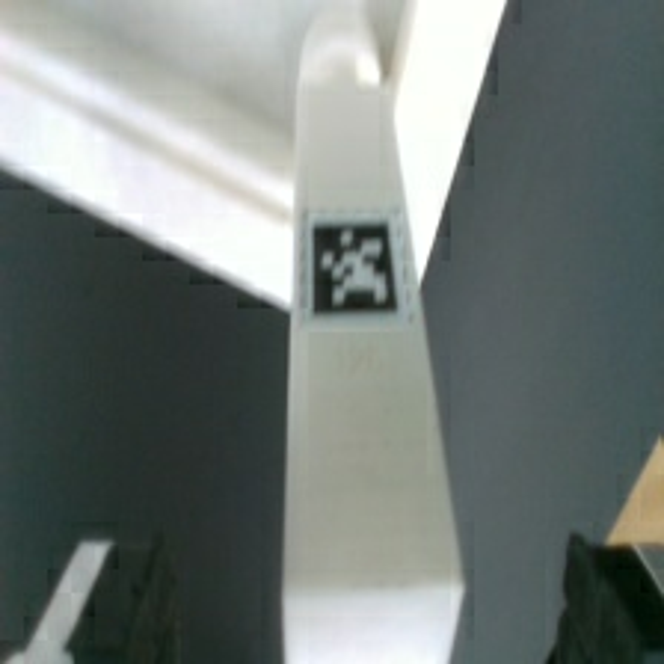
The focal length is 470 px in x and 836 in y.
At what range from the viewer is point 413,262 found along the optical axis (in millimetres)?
121

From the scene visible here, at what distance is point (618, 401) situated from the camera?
0.260 meters

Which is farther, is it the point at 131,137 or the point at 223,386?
the point at 223,386

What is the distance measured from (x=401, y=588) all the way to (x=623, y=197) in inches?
7.72

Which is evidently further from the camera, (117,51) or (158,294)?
(158,294)

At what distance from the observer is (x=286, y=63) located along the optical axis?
0.195 m

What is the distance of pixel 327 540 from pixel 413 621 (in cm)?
1.7

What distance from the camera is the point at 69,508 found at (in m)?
0.275

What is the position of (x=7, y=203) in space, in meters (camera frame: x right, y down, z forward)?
(-0.151, -0.032, 0.214)

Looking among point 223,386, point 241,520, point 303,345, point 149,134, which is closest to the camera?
point 303,345

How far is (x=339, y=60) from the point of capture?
17.0 cm

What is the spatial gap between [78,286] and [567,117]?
9.16 inches

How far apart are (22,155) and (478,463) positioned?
236 millimetres

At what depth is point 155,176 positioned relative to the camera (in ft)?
0.600

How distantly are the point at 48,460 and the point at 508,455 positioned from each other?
0.260 metres

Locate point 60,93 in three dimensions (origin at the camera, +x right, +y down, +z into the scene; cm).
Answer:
(-10.1, -4.8, 17.2)

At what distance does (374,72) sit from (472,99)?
3.7 centimetres

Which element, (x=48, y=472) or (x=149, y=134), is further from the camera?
(x=48, y=472)

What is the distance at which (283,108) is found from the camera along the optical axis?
7.92 inches

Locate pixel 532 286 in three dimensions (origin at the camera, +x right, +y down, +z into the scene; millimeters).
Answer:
(98, -11, 235)

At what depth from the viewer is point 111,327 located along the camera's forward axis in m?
0.237

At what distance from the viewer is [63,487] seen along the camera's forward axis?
0.270m

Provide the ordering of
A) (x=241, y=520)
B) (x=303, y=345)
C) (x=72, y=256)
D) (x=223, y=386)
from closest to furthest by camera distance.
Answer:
(x=303, y=345) < (x=72, y=256) < (x=223, y=386) < (x=241, y=520)
